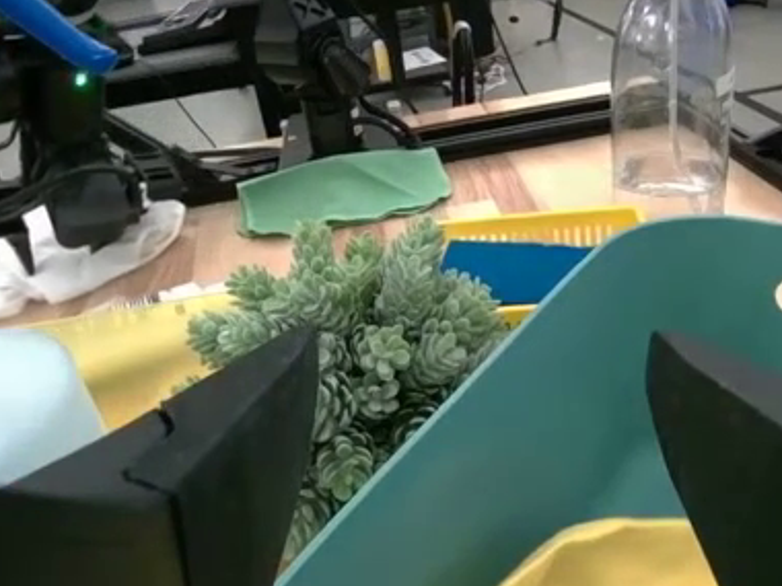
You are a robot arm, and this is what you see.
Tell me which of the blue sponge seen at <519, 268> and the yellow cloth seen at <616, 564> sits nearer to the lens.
yellow cloth
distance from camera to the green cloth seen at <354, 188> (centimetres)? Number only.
64.5
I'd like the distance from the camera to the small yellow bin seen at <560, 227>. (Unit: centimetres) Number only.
44.7
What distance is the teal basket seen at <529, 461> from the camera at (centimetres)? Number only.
24.9
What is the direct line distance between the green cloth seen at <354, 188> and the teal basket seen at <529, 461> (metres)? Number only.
0.431
